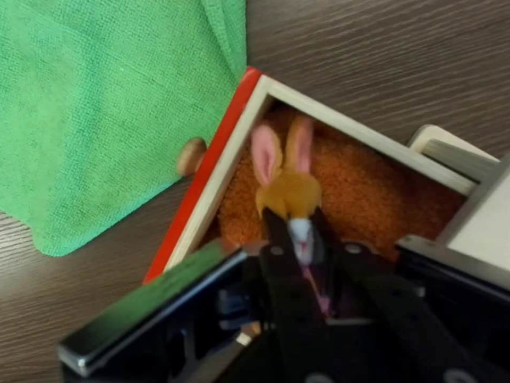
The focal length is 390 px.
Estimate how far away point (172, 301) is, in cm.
10.0
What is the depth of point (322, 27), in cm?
23.0
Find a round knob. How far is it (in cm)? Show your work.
Location: (192, 152)
Edge pixels: (181, 175), (200, 137)
Span in pixels = √((200 - 181)² + (175 - 137)²) = 42 px
True span ≈ 2.5 cm
Depth = focal length · true span / span in pixels = 390 · 2.5 / 42 = 23.2 cm
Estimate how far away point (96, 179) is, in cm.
26.9
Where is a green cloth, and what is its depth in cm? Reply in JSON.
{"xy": [65, 89], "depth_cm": 25.4}
